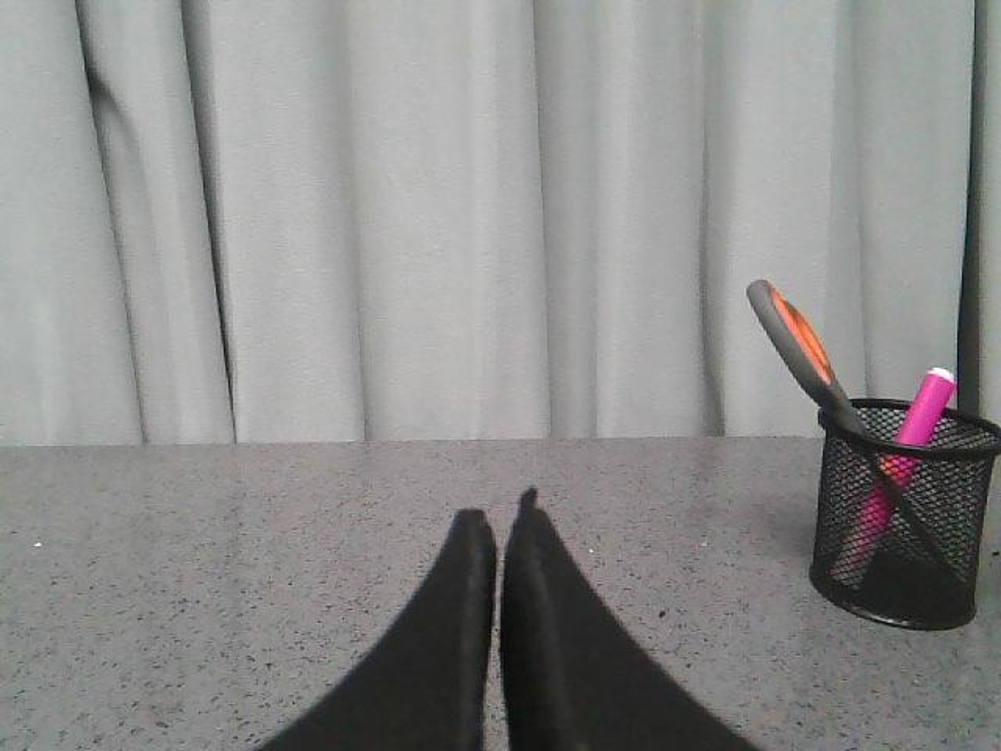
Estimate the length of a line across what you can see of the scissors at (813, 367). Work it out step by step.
Actual size ≈ 9.1 cm
Edge pixels: (758, 280), (852, 430)
Size in the image = sqrt((852 - 758)^2 + (430 - 280)^2) = 177 px
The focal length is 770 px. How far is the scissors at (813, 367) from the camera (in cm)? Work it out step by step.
Depth = focal length * actual size / size in the image = 770 * 9.1 / 177 = 39.6 cm
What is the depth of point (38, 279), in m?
0.594
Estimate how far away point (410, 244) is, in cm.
64.6
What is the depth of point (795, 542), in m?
0.483
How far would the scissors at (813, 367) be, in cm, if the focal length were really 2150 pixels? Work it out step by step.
Depth = focal length * actual size / size in the image = 2150 * 9.1 / 177 = 110.5 cm
